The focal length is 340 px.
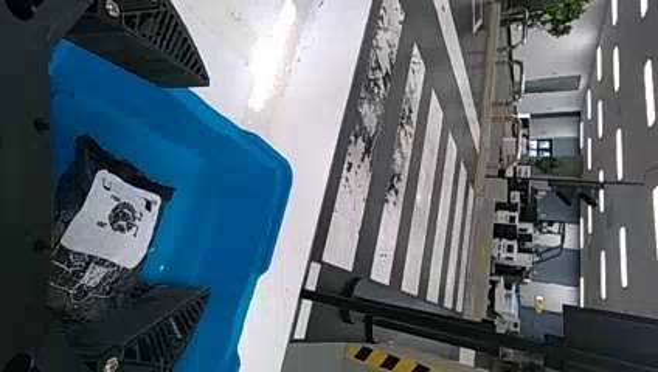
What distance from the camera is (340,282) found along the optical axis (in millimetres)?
2171

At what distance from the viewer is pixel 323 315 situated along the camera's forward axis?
2011 millimetres

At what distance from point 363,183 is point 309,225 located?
6.151 ft

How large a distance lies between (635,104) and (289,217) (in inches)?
331.36

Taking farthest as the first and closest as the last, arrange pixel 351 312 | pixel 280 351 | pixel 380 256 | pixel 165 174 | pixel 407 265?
pixel 407 265
pixel 380 256
pixel 351 312
pixel 280 351
pixel 165 174

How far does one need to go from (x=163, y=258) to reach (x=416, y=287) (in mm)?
3509

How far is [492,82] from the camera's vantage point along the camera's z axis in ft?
23.258

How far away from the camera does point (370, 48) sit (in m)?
2.403

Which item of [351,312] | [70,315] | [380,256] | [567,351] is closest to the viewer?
[70,315]

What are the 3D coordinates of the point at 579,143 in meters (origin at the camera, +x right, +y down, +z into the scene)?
(7.306, -1.228, 9.954)

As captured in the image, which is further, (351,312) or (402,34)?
(402,34)

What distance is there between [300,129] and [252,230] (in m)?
0.207

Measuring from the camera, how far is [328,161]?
58.3 cm

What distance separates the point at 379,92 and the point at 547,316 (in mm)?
10353

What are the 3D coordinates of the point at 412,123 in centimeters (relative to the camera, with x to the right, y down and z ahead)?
(74.3, -58.7, 322.4)

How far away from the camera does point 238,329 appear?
333mm

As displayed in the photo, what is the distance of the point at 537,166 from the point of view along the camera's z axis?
10401 mm

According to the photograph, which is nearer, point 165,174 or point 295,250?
point 165,174

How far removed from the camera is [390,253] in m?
2.871

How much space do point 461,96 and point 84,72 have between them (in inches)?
216.39

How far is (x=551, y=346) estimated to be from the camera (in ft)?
3.843

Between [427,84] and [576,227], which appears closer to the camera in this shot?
[427,84]

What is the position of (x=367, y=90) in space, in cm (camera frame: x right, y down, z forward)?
(23.2, -66.9, 239.6)
